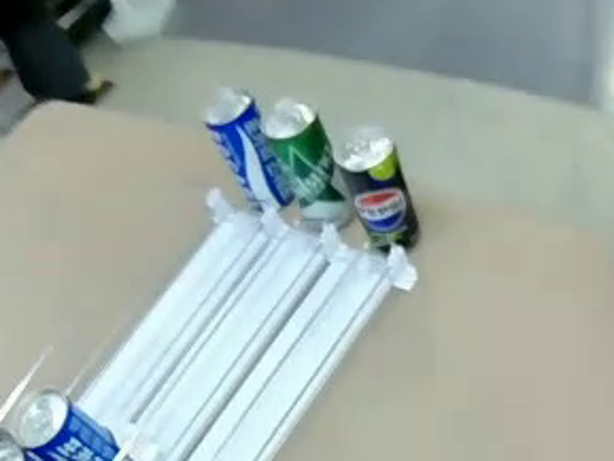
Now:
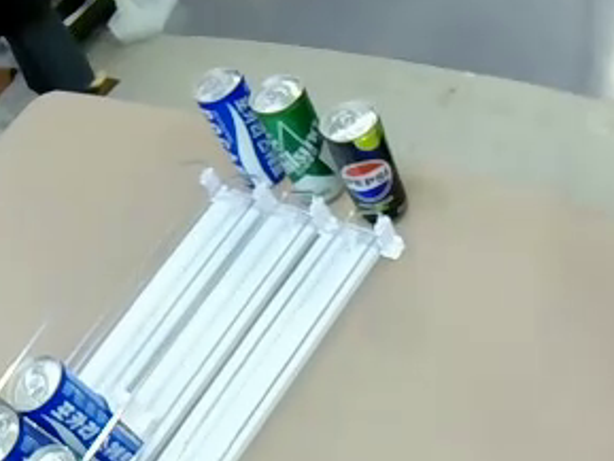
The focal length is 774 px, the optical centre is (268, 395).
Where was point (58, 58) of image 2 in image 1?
[54, 61]
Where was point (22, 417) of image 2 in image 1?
[27, 453]
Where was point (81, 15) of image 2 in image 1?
[78, 18]
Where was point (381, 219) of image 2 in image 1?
[394, 249]
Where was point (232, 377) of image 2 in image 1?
[240, 409]
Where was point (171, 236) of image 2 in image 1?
[175, 259]
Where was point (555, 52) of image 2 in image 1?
[556, 61]
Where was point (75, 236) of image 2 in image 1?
[76, 256]
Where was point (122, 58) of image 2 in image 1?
[118, 61]
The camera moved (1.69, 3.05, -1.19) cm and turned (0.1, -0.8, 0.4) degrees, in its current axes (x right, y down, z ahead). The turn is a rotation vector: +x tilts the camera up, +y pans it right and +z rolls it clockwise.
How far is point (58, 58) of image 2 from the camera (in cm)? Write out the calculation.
Same point in image 1: (54, 61)
Lens distortion: too large to triangulate
Depth by eye ≈ 237.0 cm
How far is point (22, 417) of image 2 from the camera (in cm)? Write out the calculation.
Same point in image 1: (27, 453)
Lens distortion: too large to triangulate
Depth by eye ≈ 58.3 cm
